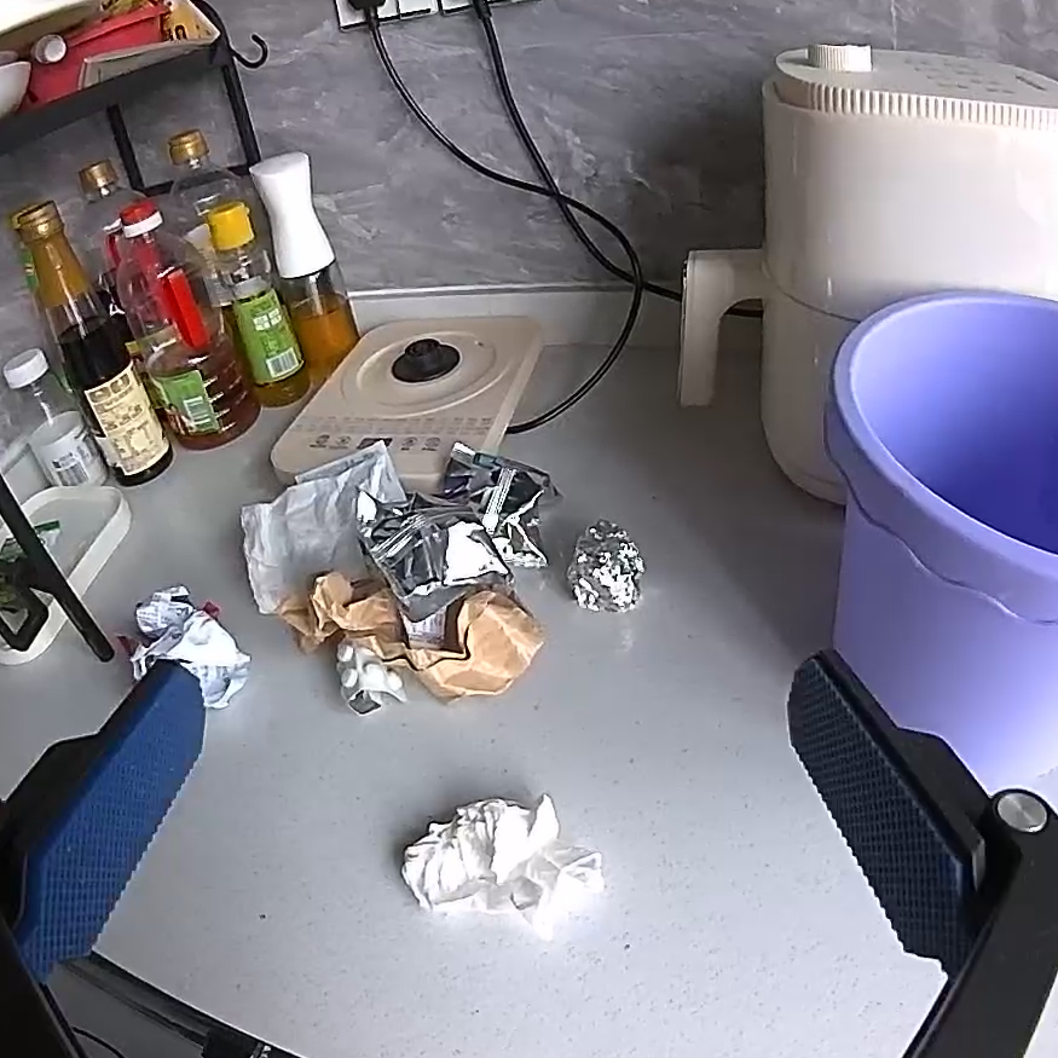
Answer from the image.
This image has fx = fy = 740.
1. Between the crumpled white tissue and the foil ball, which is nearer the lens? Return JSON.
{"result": "crumpled white tissue"}
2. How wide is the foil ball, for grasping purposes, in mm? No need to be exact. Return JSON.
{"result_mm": 42}
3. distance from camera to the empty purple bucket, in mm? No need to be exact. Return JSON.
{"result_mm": 321}
